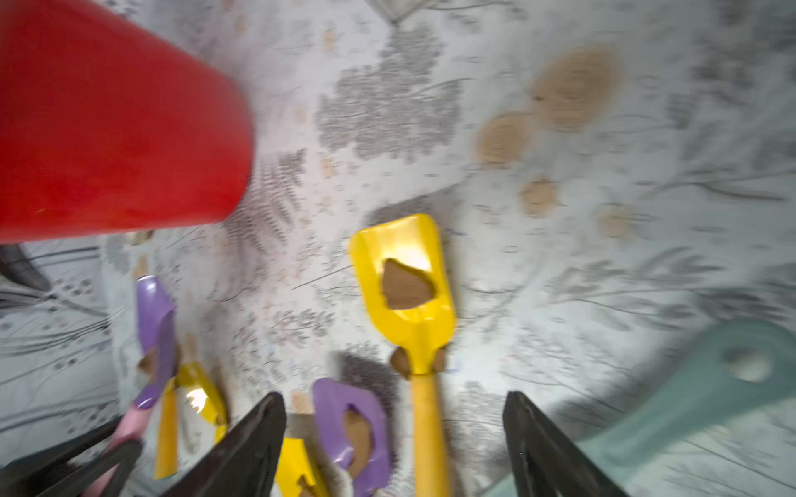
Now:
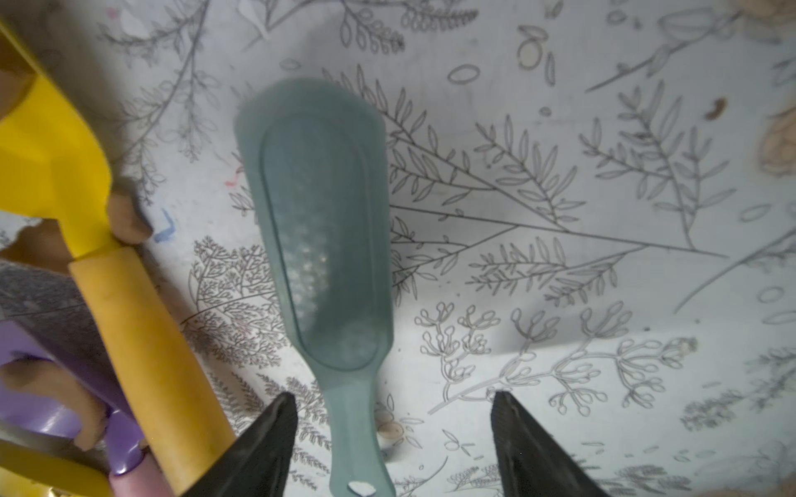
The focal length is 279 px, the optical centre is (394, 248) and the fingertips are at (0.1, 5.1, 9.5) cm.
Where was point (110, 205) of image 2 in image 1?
[437, 352]
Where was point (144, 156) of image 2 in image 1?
[460, 333]
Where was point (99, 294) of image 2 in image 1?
[420, 397]
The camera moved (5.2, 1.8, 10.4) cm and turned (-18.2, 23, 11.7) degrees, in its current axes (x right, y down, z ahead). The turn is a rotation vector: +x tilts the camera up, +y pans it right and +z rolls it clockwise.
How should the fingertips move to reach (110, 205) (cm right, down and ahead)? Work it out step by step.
Same point in image 1: (437, 352)
Lens distortion: small
Corrected for the turn = (437, 352) rotated by (18.2, -23, -11.7) degrees = (334, 260)
Disparity in x = 334 - 110 = 224 px
Pixels from centre = 334 - 394 = -60 px
Depth = (focal length * move right - pixels from centre * move ahead) / disparity = (279 * 5.2 - (-60) * 10.4) / 224 = (1450.8 - (-624)) / 224 = 2074.8 / 224 = 9.3 cm
Right of the camera = (x - centre x) * depth / focal length = (110 - 394) * 9.3 / 279 = -9.5 cm
Down from the camera = (y - centre y) * depth / focal length = (205 - 248) * 9.3 / 279 = -1.4 cm
From the fingertips = (right, down, depth) - fingertips = (-9.5, -1.4, 9.3) - (0.1, 5.1, 9.5) = (-9.6, -6.5, -0.2) cm
Is that point where the fingertips would close? no
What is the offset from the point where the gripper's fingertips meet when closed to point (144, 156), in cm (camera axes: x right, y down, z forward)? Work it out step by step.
Same point in image 1: (460, 333)
Lens distortion: small
Corrected for the turn = (460, 333) rotated by (18.2, -23, -11.7) degrees = (352, 238)
Disparity in x = 352 - 144 = 208 px
Pixels from centre = 352 - 394 = -42 px
Depth = (focal length * move right - pixels from centre * move ahead) / disparity = (279 * 5.2 - (-42) * 10.4) / 208 = (1450.8 - (-436.8)) / 208 = 1887.6 / 208 = 9.1 cm
Right of the camera: about -8.2 cm
Down from the camera: about -2.8 cm
From the fingertips = (right, down, depth) - fingertips = (-8.2, -2.8, 9.1) - (0.1, 5.1, 9.5) = (-8.3, -7.9, -0.4) cm
Is that point where the fingertips would close? no
